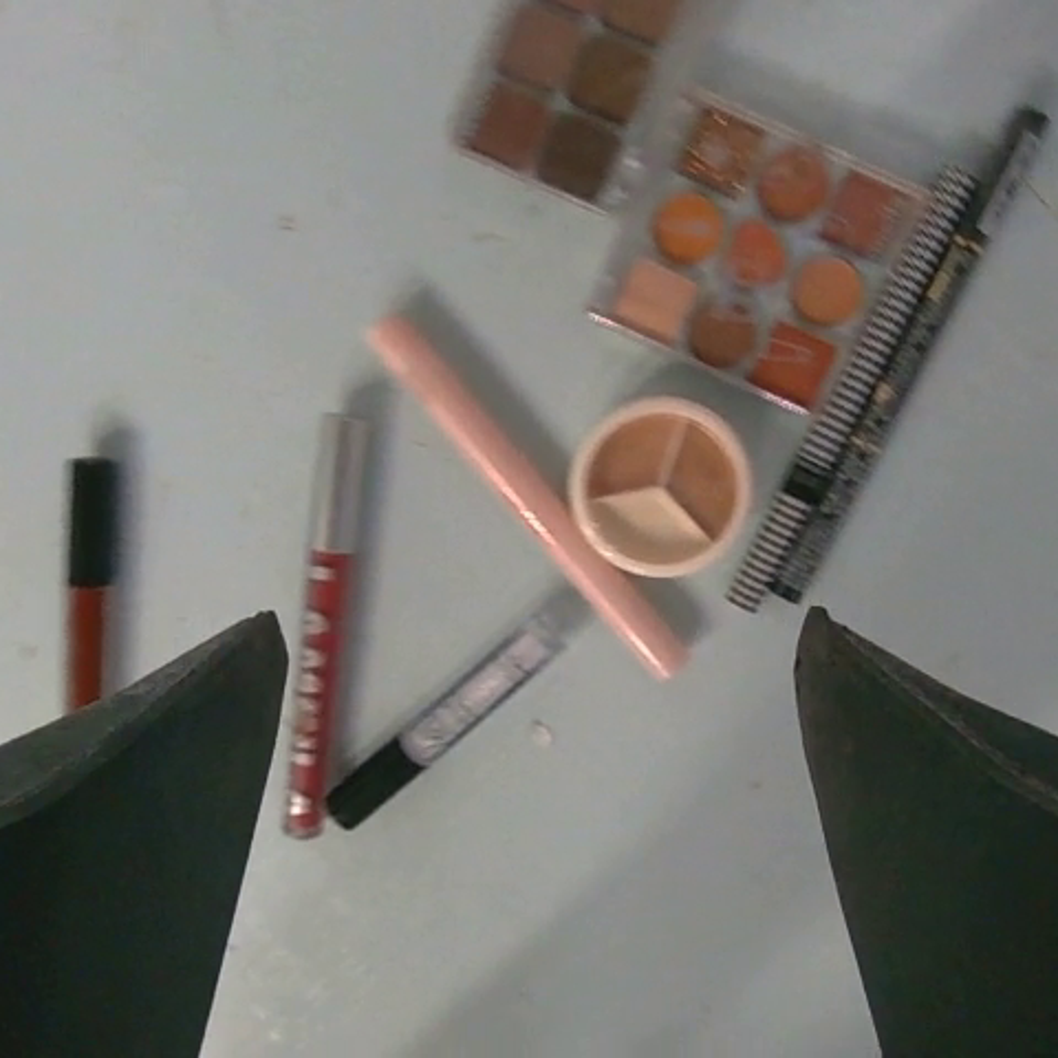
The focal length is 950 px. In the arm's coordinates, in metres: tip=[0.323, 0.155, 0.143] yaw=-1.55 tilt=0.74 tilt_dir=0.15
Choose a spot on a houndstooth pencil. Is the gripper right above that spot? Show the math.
Houndstooth pencil: at (891, 384)
Spot straight below the gripper: (585, 524)
Offset right in the image ≈ 0.082 m
Offset up in the image ≈ 0.038 m
Image right, in the arm's axes = (cos(yaw), sin(yaw)) = (cos(-1.55), sin(-1.55)) = (0.021, -1.000)
Image up, in the arm's axes = (-sin(yaw), cos(yaw)) = (1.000, 0.021)
Move = offset right × image right + offset up × image up = 0.082 × (0.021, -1.000) + 0.038 × (1.000, 0.021) = (0.040, -0.081) m
New position = tip + move = (0.323, 0.155) + (0.040, -0.081) = (0.363, 0.074) m
Distance to move = √(0.040² + (-0.081)²) = 0.090 m
Lined up (within 0.02 m)? 0.090 ≥ 0.02, so no
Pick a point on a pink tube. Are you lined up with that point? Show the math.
Pink tube: at (530, 497)
Spot straight below the gripper: (585, 524)
Offset right in the image ≈ -0.016 m
Offset up in the image ≈ 0.006 m
Image right, in the arm's axes = (cos(yaw), sin(yaw)) = (cos(-1.55), sin(-1.55)) = (0.021, -1.000)
Image up, in the arm's axes = (-sin(yaw), cos(yaw)) = (1.000, 0.021)
Move = offset right × image right + offset up × image up = -0.016 × (0.021, -1.000) + 0.006 × (1.000, 0.021) = (0.006, 0.016) m
New position = tip + move = (0.323, 0.155) + (0.006, 0.016) = (0.329, 0.171) m
Distance to move = √(0.006² + 0.016²) = 0.017 m
Lined up (within 0.02 m)? 0.017 < 0.02, so yes
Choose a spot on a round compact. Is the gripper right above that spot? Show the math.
Round compact: at (664, 488)
Spot straight below the gripper: (585, 524)
Offset right in the image ≈ 0.021 m
Offset up in the image ≈ 0.010 m
Image right, in the arm's axes = (cos(yaw), sin(yaw)) = (cos(-1.55), sin(-1.55)) = (0.021, -1.000)
Image up, in the arm's axes = (-sin(yaw), cos(yaw)) = (1.000, 0.021)
Move = offset right × image right + offset up × image up = 0.021 × (0.021, -1.000) + 0.010 × (1.000, 0.021) = (0.010, -0.021) m
New position = tip + move = (0.323, 0.155) + (0.010, -0.021) = (0.333, 0.134) m
Distance to move = √(0.010² + (-0.021)²) = 0.023 m
Lined up (within 0.02 m)? 0.023 ≥ 0.02, so no
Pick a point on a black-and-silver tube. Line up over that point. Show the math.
Black-and-silver tube: at (463, 702)
Spot straight below the gripper: (585, 524)
Offset right in the image ≈ -0.037 m
Offset up in the image ≈ -0.057 m
Image right, in the arm's axes = (cos(yaw), sin(yaw)) = (cos(-1.55), sin(-1.55)) = (0.021, -1.000)
Image up, in the arm's axes = (-sin(yaw), cos(yaw)) = (1.000, 0.021)
Move = offset right × image right + offset up × image up = -0.037 × (0.021, -1.000) + (-0.057) × (1.000, 0.021) = (-0.058, 0.036) m
New position = tip + move = (0.323, 0.155) + (-0.058, 0.036) = (0.265, 0.191) m
Distance to move = √((-0.058)² + 0.036²) = 0.068 m
Lined up before the move (within 0.02 m)? 0.068 ≥ 0.02, so no
